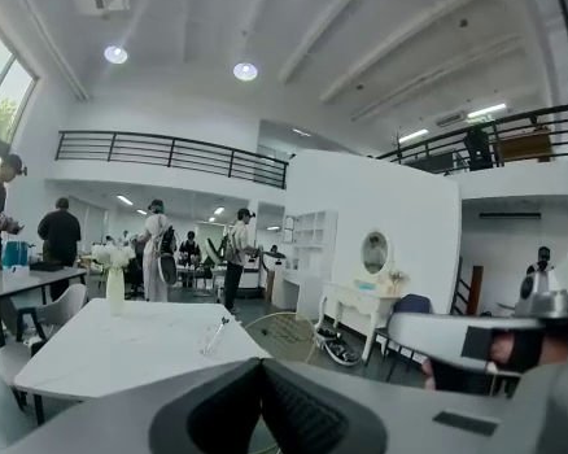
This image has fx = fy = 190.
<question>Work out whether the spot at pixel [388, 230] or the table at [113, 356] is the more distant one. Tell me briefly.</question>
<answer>I'd go with the spot at pixel [388, 230].</answer>
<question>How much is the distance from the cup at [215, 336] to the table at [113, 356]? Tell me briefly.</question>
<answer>About 0.36 meters, straight-line.</answer>
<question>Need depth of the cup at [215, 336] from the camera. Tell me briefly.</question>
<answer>It's about 0.62 meters away.</answer>
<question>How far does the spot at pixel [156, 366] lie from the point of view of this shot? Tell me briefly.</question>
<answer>Roughly 0.36 meters.</answer>
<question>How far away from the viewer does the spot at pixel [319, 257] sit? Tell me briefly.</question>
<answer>The depth is 3.39 meters.</answer>
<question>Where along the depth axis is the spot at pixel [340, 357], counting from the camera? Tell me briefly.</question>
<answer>It's about 1.76 meters away.</answer>
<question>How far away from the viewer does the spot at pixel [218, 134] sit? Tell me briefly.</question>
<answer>4.82 meters, roughly.</answer>
